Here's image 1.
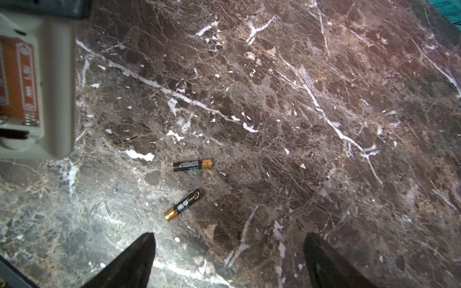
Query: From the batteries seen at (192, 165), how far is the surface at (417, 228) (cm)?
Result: 32.2 cm
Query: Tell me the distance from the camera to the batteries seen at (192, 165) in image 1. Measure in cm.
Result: 18.1 cm
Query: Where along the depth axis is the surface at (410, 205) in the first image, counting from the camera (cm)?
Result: 23.3 cm
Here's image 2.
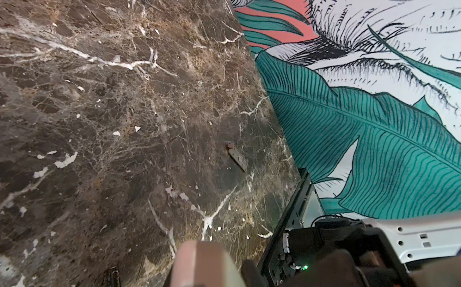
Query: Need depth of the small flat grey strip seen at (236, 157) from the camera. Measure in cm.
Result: 43.2 cm
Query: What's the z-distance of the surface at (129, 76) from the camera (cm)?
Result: 28.1 cm
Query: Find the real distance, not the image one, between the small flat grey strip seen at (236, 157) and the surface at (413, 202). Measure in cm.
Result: 51.6 cm
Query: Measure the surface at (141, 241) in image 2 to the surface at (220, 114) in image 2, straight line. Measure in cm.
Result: 25.2 cm
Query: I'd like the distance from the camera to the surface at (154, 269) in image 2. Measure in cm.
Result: 24.1 cm
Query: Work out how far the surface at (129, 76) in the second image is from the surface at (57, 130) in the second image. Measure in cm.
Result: 10.9 cm
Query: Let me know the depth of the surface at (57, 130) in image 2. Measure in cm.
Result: 19.9 cm
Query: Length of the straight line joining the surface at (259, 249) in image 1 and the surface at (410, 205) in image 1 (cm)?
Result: 23.4 cm
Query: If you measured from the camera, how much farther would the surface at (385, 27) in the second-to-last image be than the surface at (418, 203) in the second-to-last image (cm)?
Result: 5.8 cm
